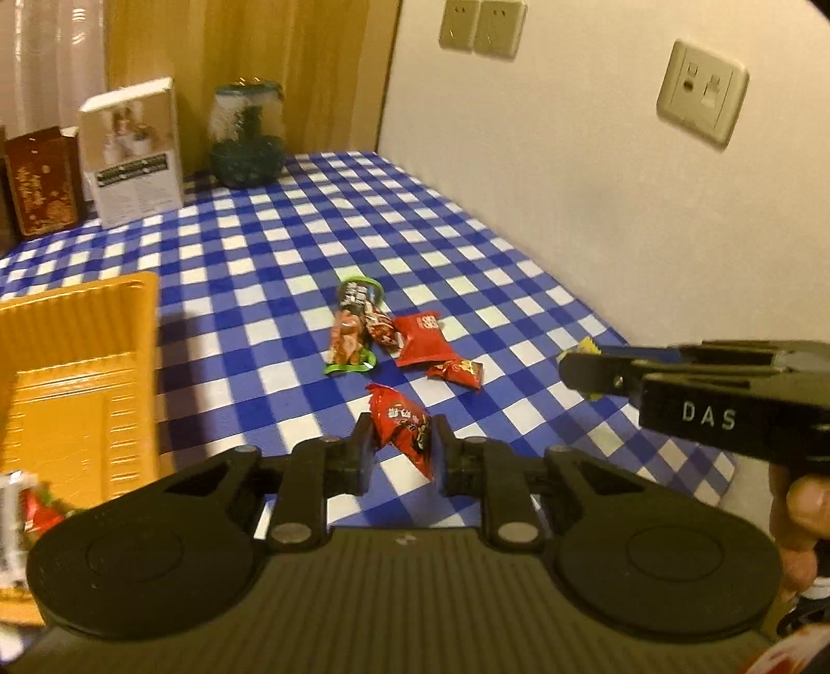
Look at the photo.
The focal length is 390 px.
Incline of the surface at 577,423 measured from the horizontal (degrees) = 0
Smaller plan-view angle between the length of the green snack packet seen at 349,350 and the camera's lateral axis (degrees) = 89
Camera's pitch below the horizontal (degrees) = 43
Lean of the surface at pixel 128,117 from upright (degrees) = 0
